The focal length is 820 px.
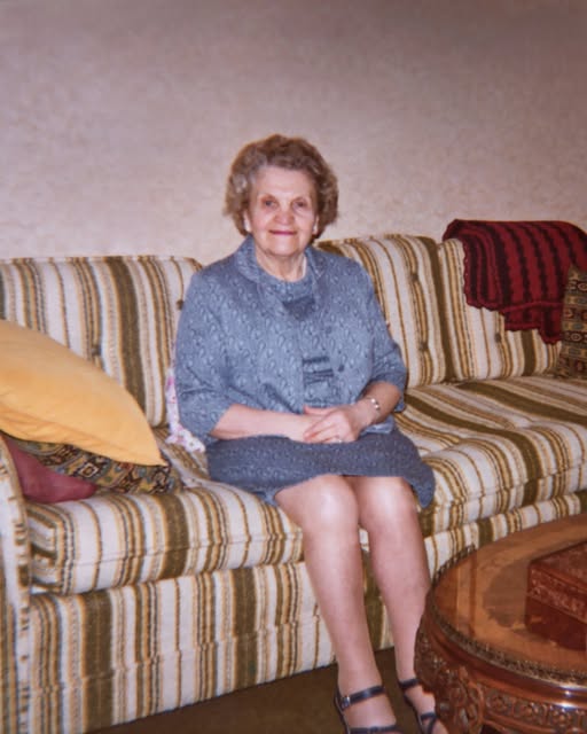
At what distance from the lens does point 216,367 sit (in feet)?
6.14

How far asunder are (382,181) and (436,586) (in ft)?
6.13

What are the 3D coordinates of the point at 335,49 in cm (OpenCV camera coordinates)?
(14, -105, 272)

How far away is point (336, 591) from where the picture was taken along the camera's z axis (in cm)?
157

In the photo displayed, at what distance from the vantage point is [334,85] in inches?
108

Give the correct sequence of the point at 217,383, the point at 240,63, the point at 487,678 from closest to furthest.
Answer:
1. the point at 487,678
2. the point at 217,383
3. the point at 240,63

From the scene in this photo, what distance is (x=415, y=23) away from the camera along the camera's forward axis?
2852 mm

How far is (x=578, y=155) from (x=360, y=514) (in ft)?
7.30

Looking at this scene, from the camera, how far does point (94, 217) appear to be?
2443mm

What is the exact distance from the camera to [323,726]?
67.0 inches

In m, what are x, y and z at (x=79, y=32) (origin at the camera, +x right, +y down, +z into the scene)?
(-0.60, -0.94, 2.32)

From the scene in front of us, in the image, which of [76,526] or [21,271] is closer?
[76,526]

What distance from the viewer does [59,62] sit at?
90.9 inches

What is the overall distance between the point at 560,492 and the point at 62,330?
1345mm

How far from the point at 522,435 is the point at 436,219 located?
1171mm

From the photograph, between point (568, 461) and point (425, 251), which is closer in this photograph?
point (568, 461)

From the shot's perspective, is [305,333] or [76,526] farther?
[305,333]

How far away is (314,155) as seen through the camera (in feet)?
6.47

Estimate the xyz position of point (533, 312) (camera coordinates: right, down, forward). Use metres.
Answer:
(0.80, -0.18, 2.74)

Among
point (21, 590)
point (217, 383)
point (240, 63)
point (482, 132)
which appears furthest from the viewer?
point (482, 132)

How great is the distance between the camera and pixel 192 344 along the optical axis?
188cm

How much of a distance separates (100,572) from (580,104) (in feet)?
8.87

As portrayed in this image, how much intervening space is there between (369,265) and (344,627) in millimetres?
1281
